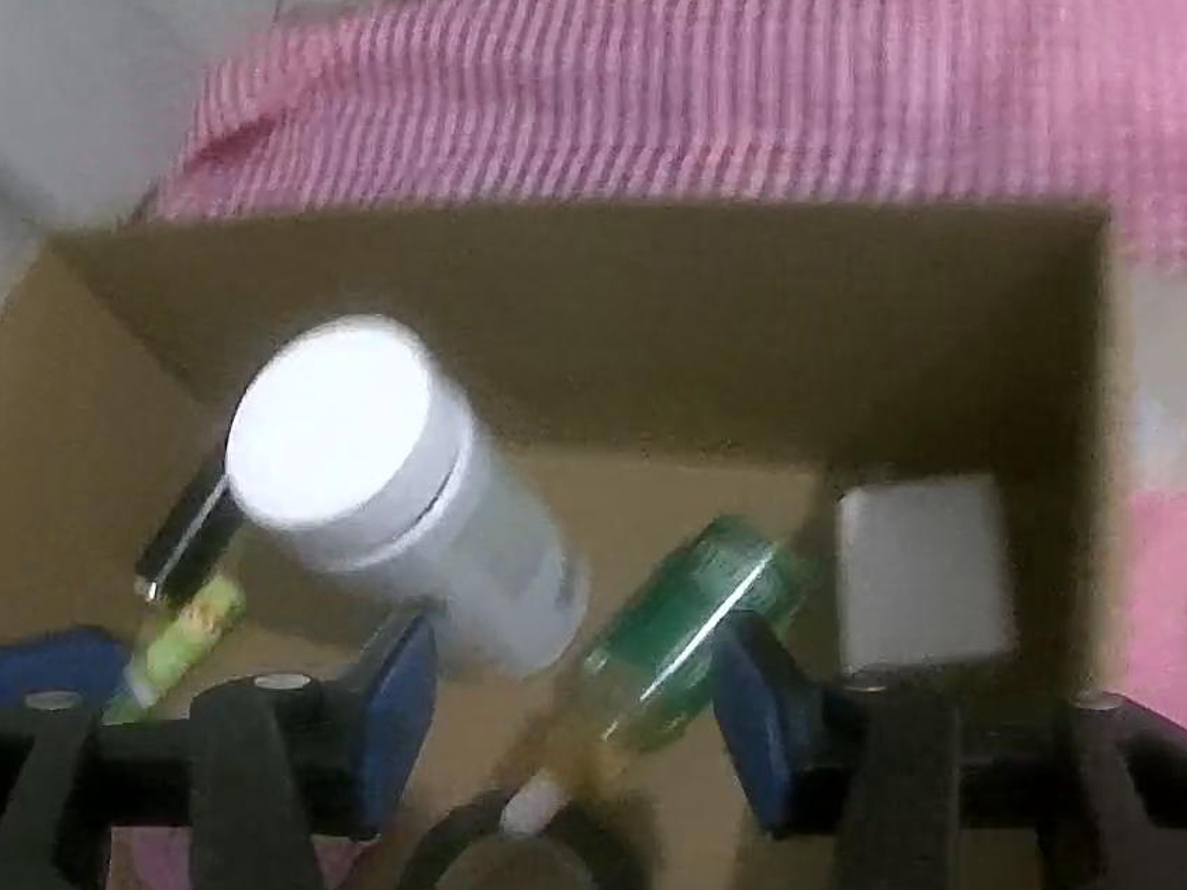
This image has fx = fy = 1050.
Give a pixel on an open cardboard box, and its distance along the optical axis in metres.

(628, 271), 0.232 m

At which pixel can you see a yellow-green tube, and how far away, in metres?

(185, 644), 0.313 m

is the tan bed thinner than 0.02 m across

Not visible.

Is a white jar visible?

Yes.

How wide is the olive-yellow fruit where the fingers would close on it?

Not visible.

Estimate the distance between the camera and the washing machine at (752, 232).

Not in the image.

